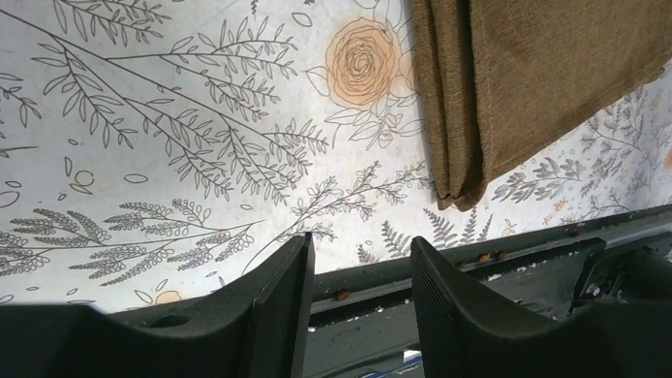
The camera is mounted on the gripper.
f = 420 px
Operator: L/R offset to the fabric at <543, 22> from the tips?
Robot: Right: 104 mm
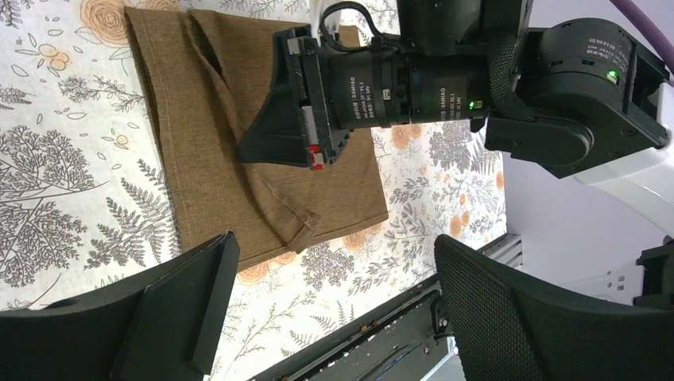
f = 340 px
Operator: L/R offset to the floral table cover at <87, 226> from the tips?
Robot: Left: 183 mm
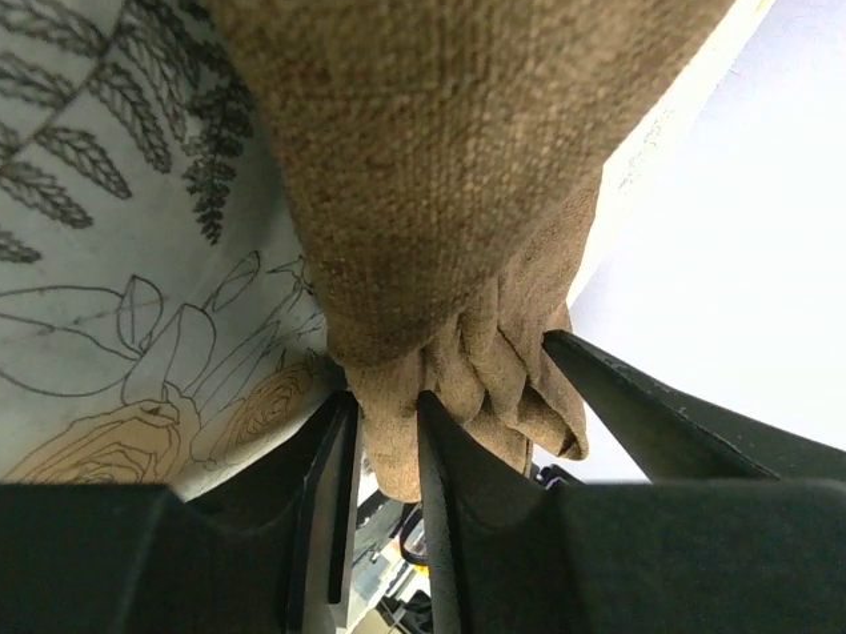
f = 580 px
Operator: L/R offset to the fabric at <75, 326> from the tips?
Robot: Left: 32 mm
